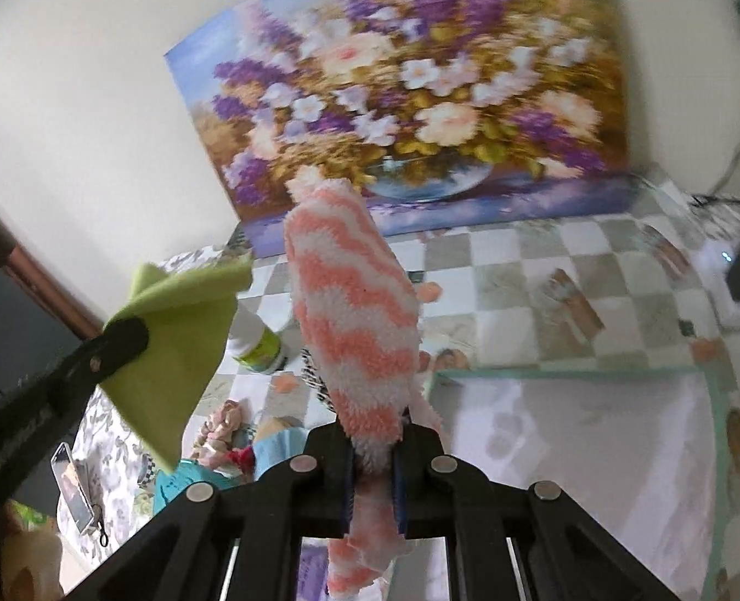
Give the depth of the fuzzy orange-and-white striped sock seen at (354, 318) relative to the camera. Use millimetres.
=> 89
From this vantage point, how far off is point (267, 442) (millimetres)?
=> 303
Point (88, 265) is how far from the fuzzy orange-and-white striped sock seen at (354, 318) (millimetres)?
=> 1263
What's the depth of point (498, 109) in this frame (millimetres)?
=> 337
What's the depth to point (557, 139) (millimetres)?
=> 338
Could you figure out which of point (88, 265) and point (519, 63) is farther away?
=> point (88, 265)
